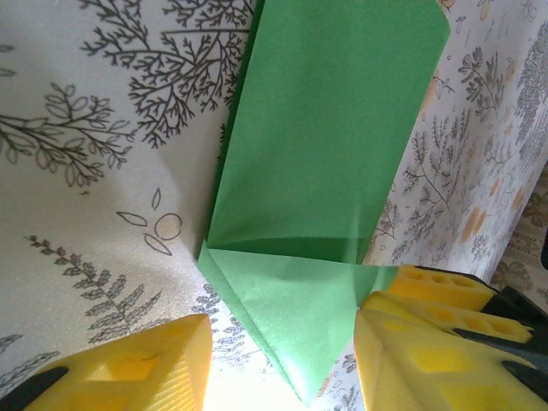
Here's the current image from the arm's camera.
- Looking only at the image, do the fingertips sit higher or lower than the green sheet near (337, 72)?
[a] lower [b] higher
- a
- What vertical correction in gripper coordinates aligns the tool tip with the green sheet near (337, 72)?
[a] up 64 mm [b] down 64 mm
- a
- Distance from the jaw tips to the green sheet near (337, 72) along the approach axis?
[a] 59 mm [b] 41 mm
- b
